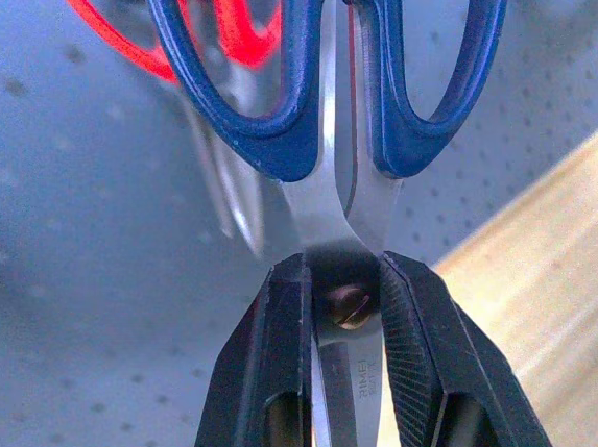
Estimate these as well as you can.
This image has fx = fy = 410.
From the viewpoint of this photo, the point at [344, 411] is 10 cm away.
From the viewpoint of this photo, the point at [563, 68] is 32 cm away.
From the viewpoint of this photo, the point at [316, 154] is 9 cm away.
